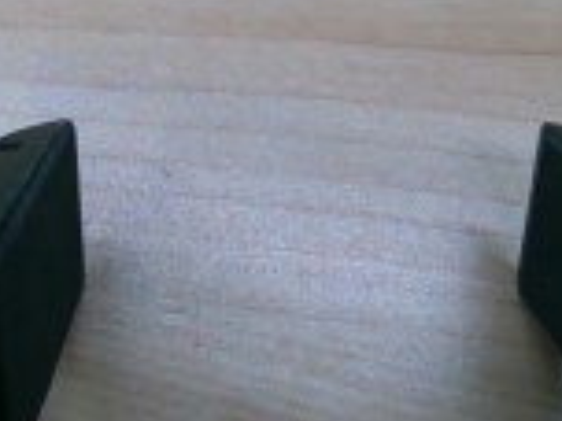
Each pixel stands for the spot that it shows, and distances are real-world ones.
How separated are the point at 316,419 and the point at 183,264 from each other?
0.03 m

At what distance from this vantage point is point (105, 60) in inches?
4.88

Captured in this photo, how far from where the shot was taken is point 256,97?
0.402 ft

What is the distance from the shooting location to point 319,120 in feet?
0.40

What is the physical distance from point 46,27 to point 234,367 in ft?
0.20

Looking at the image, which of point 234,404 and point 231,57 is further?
point 231,57

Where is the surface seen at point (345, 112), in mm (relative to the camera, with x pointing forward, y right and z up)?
(122, 10, 15)

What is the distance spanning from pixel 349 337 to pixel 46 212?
4.6cm

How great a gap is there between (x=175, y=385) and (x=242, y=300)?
0.01m

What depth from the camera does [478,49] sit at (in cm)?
12.8

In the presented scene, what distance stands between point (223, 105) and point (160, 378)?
0.04 metres

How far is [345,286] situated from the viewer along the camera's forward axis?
0.365ft

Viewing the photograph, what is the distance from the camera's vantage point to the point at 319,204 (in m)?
0.12

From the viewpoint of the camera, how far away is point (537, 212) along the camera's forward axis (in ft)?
0.30

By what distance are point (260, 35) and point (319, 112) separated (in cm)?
1.7

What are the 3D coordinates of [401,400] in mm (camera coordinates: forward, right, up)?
(105, 15, -24)

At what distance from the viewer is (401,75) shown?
0.12 meters

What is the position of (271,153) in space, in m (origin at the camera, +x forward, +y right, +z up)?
(0.119, -0.001, 0.009)

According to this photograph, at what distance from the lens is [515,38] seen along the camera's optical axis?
0.425 feet
